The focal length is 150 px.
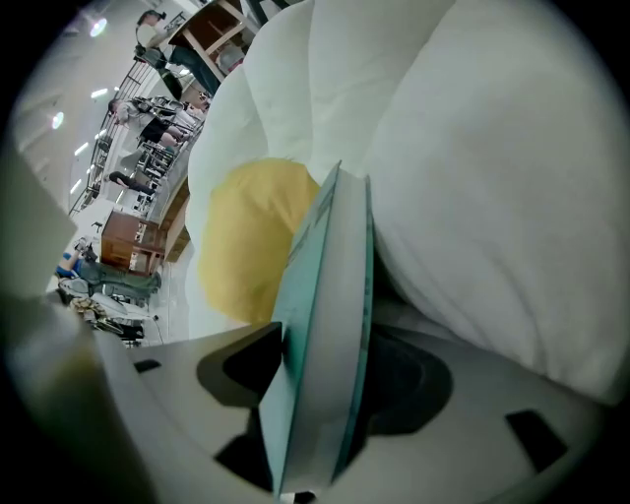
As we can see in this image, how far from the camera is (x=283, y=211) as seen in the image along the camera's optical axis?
0.26 metres

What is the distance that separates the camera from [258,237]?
0.842 ft

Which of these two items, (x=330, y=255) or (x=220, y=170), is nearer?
(x=330, y=255)

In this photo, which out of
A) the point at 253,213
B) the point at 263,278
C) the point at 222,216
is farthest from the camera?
the point at 222,216

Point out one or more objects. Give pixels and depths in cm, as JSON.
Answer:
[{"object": "book", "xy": [320, 324], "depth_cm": 6.4}]

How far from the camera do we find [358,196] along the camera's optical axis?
98 millimetres

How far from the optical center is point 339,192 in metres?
0.10

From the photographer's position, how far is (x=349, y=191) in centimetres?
9.9

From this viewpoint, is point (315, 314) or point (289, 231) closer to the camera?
point (315, 314)

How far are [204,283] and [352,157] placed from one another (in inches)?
14.94

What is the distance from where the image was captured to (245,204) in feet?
0.92

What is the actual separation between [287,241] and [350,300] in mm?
199

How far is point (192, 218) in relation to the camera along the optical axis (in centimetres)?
39.3

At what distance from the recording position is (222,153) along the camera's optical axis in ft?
1.02

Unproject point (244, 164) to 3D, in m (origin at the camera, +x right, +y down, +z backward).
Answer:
(-0.198, -0.227, -0.325)

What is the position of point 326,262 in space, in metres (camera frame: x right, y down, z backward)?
(0.003, 0.005, -0.077)

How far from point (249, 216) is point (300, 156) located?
159 mm

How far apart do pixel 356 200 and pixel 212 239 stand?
0.35 m
